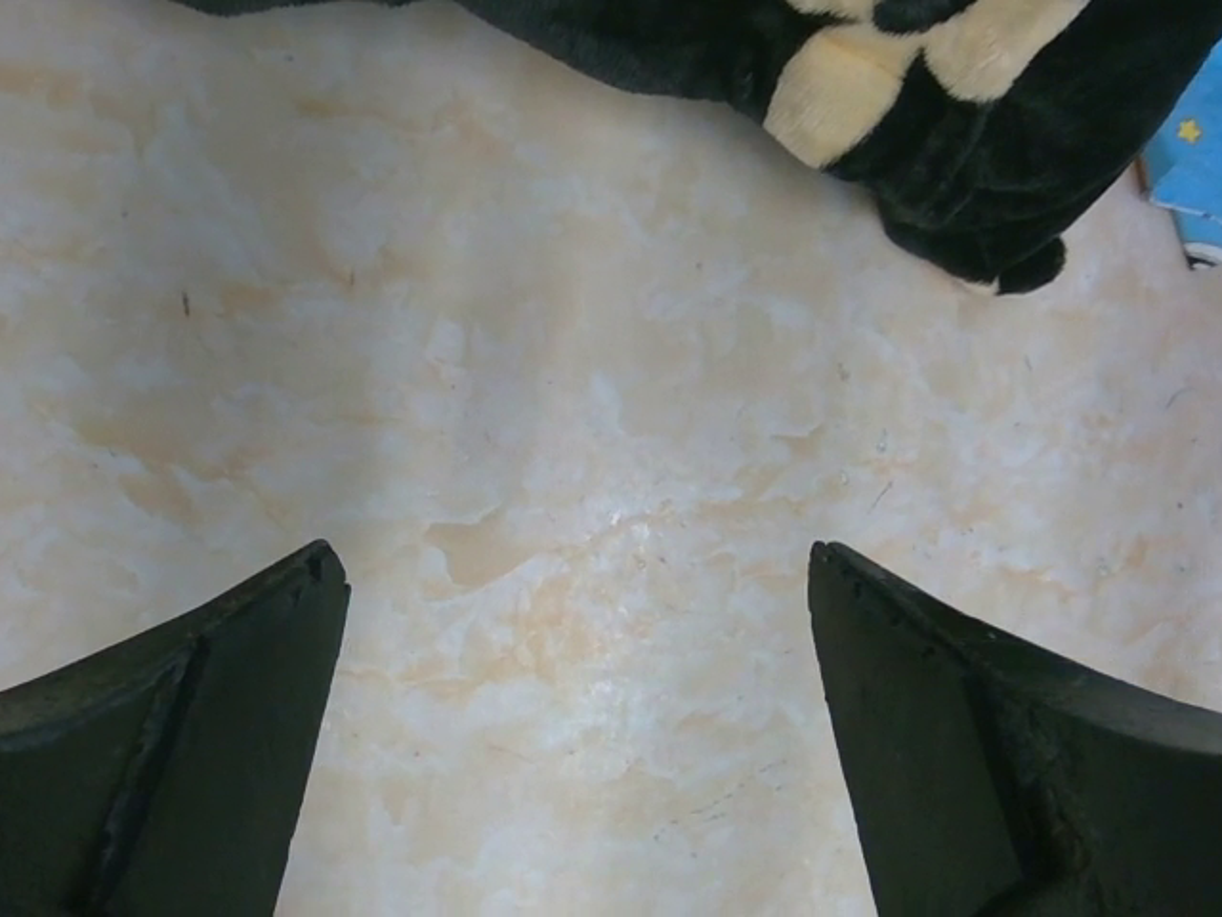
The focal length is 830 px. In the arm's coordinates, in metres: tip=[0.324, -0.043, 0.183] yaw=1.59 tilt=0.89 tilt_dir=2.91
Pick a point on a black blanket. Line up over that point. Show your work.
Black blanket: at (980, 106)
Spot straight below the gripper: (446, 501)
Gap right in the picture ≈ 0.161 m
Gap up in the picture ≈ 0.132 m
Picture right, in the arm's axes = (cos(yaw), sin(yaw)) = (cos(1.59), sin(1.59)) = (-0.019, 1.000)
Picture up, in the arm's axes = (-sin(yaw), cos(yaw)) = (-1.000, -0.019)
Move = gap right × picture right + gap up × picture up = 0.161 × (-0.019, 1.000) + 0.132 × (-1.000, -0.019) = (-0.135, 0.158) m
Target = tip + move = (0.324, -0.043) + (-0.135, 0.158) = (0.189, 0.115) m
Length of the move = √((-0.135)² + 0.158²) = 0.208 m
Lined up before moving (within 0.02 m)? 0.208 ≥ 0.02, so no
